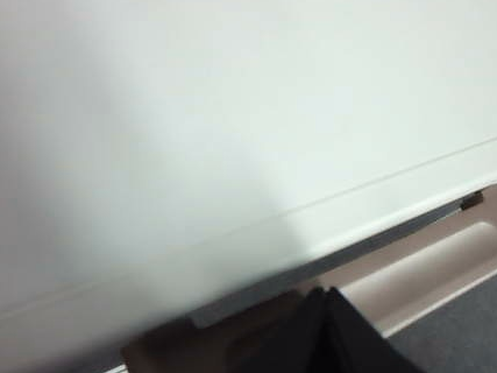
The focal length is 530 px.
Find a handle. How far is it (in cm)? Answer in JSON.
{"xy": [431, 268], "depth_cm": 16.9}
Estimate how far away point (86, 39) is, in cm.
13.3
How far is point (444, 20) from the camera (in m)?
0.191
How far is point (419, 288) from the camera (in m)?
0.164
